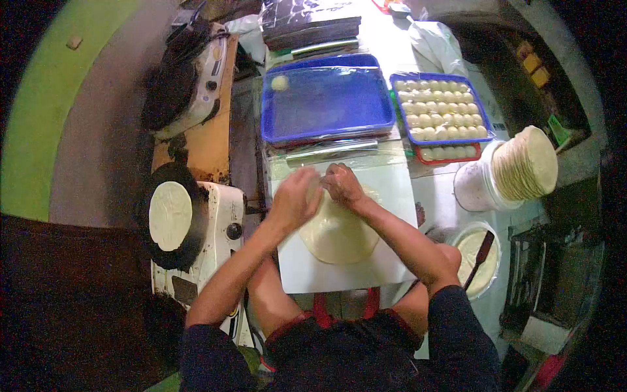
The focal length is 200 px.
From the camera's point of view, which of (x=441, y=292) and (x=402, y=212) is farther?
(x=402, y=212)

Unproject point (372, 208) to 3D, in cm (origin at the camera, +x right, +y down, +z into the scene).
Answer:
(14.3, 2.7, 43.1)

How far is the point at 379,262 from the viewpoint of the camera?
49.2 cm

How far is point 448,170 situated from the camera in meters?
0.902

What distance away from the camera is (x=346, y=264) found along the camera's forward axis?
50.9 cm

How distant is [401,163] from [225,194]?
50.7 cm

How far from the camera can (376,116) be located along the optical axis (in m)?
0.518

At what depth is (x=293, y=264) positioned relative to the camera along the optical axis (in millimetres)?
535

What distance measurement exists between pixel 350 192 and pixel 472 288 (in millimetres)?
587

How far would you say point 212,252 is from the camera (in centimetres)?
50.9

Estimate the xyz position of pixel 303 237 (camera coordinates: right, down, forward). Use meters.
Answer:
(-0.013, 0.114, 0.543)

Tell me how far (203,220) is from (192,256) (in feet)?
0.398

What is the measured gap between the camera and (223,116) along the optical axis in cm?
67.3

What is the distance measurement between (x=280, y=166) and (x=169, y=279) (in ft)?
1.791

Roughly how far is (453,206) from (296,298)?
0.907m

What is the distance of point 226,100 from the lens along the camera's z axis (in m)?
0.677

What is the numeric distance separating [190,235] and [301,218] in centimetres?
37.5

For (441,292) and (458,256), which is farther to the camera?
(458,256)

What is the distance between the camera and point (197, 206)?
0.535m

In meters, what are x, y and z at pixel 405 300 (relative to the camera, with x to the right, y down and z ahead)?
(0.283, 0.303, 0.476)
